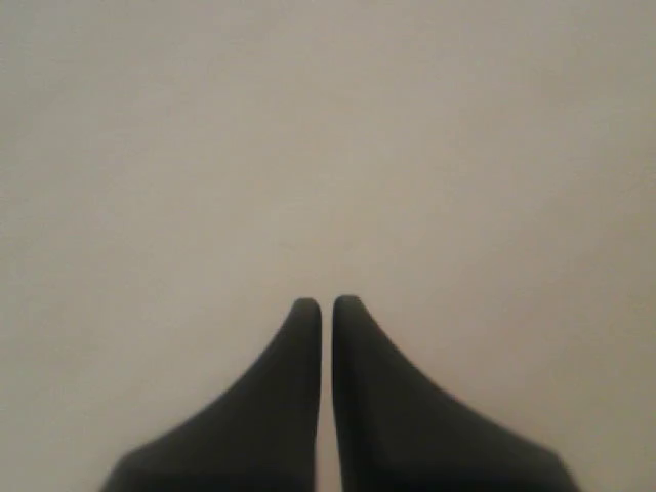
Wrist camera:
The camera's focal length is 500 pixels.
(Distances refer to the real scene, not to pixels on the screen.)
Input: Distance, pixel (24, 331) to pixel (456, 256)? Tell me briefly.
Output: Roughly 24.1 centimeters.
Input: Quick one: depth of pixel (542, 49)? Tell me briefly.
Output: It's roughly 22.2 centimeters from the lens.
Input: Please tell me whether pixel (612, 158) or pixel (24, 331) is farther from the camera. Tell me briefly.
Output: That would be pixel (24, 331).
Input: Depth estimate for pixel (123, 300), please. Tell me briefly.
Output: Maybe 27.0 centimeters.
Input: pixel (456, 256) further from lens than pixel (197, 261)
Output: no
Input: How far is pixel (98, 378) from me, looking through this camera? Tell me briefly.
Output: The camera is 27.1 centimeters from pixel (98, 378).
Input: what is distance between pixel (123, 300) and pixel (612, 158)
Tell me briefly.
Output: ~24.3 centimeters
